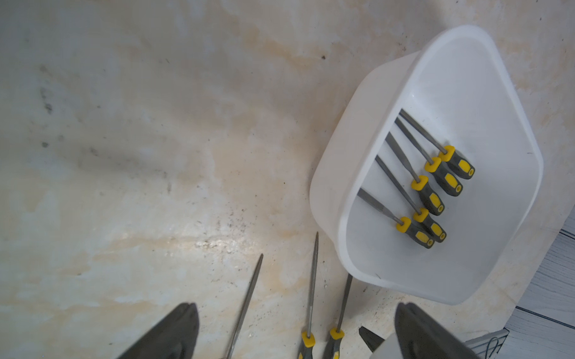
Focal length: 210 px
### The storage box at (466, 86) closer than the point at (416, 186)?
Yes.

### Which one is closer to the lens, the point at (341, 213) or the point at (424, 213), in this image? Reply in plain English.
In the depth comparison of the point at (341, 213) and the point at (424, 213), the closer one is the point at (341, 213).

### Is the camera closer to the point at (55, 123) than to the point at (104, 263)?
Yes.

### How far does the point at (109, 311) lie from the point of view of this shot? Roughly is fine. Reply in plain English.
The camera sees the point at (109, 311) at a depth of 6 in.

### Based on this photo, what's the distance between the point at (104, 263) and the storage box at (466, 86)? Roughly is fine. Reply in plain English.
The Euclidean distance from the point at (104, 263) to the storage box at (466, 86) measures 11 in.

